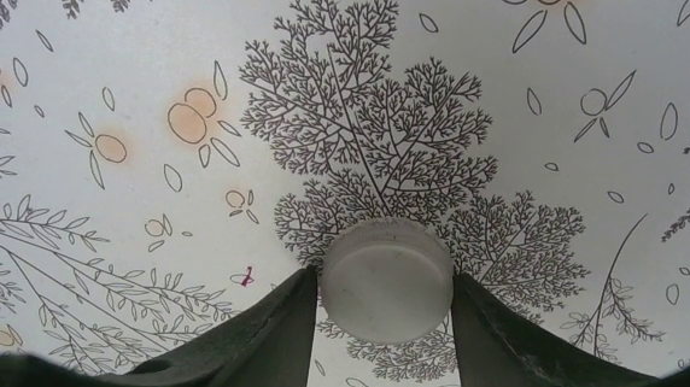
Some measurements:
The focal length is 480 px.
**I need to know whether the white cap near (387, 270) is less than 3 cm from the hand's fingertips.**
yes

